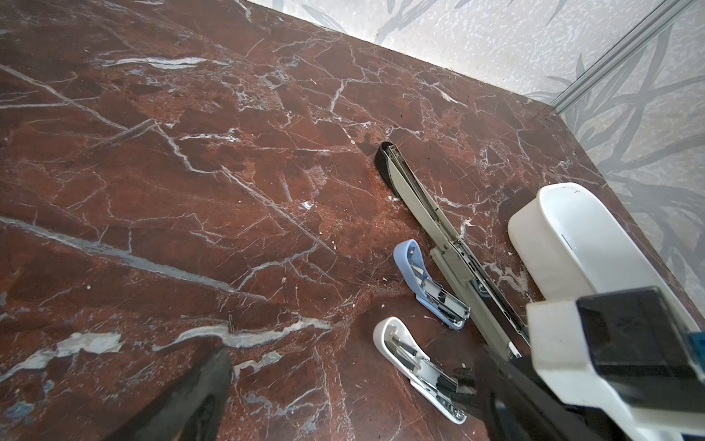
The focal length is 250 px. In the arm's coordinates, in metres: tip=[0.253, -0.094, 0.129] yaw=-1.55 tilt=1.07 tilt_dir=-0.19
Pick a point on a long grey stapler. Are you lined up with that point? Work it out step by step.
Long grey stapler: pixel (419, 199)
Where the gripper would land if lowered vertically: (292, 376)
Error right in the image: about 0.125 m
Error up in the image: about 0.168 m
Image right, in the arm's axes = (cos(yaw), sin(yaw)) = (cos(-1.55), sin(-1.55)) = (0.021, -1.000)
Image up, in the arm's axes = (-sin(yaw), cos(yaw)) = (1.000, 0.021)
Move = error right * image right + error up * image up = 0.125 * (0.021, -1.000) + 0.168 * (1.000, 0.021) = (0.171, -0.121) m
New position = tip + move = (0.253, -0.094) + (0.171, -0.121) = (0.424, -0.215) m
Distance to move = sqrt(0.171^2 + (-0.121)^2) = 0.209 m
Lined up (within 0.02 m)? 0.209 >= 0.02, so no
